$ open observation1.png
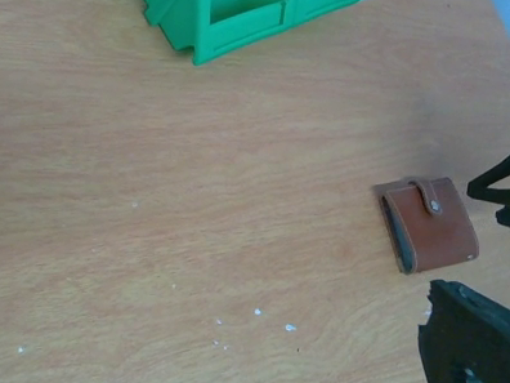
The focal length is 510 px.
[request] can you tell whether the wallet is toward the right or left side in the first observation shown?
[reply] Right
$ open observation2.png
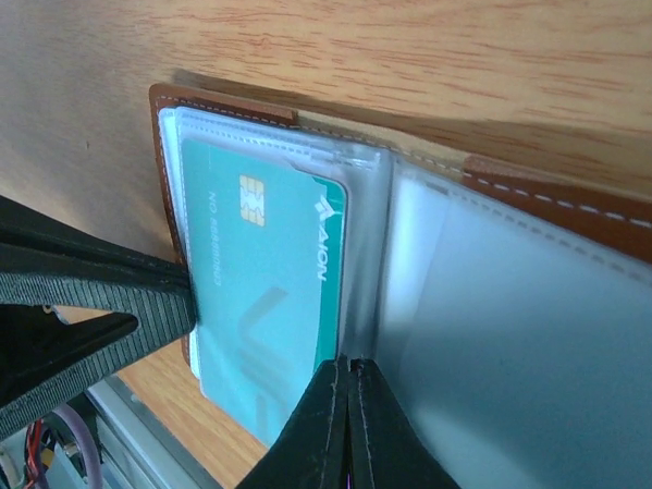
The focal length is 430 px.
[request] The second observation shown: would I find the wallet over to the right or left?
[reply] Right
